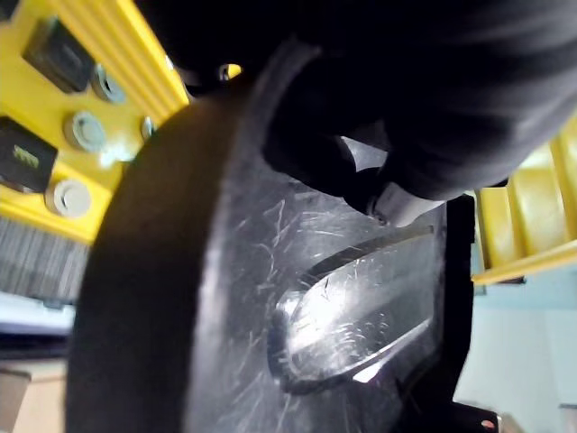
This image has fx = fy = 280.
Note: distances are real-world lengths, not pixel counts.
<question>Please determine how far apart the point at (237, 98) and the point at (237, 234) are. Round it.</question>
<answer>I'd say 4 cm.</answer>
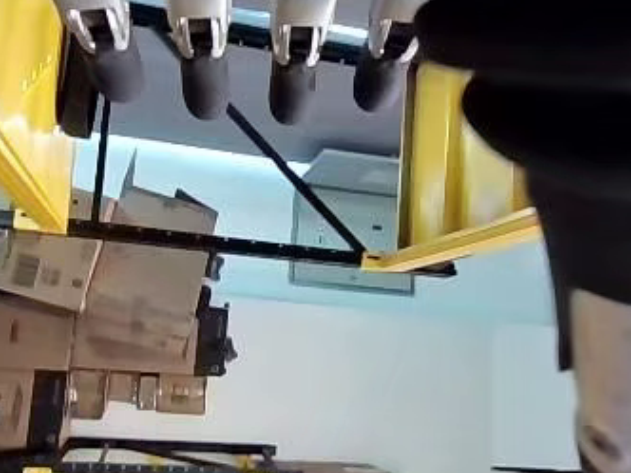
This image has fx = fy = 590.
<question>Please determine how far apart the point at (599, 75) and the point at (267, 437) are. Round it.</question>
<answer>I'd say 222 cm.</answer>
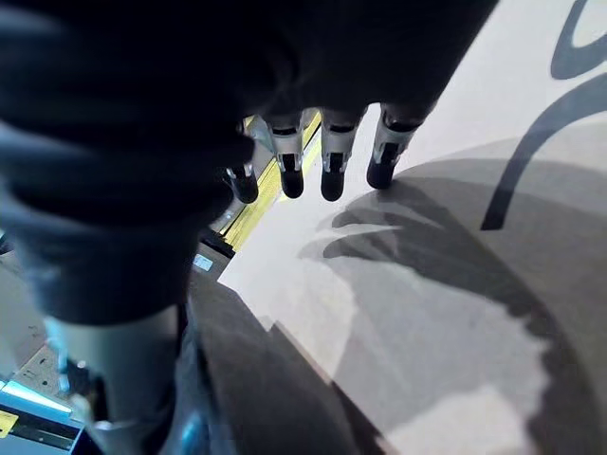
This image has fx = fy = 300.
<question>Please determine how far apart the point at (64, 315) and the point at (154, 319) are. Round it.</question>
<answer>I'd say 2 cm.</answer>
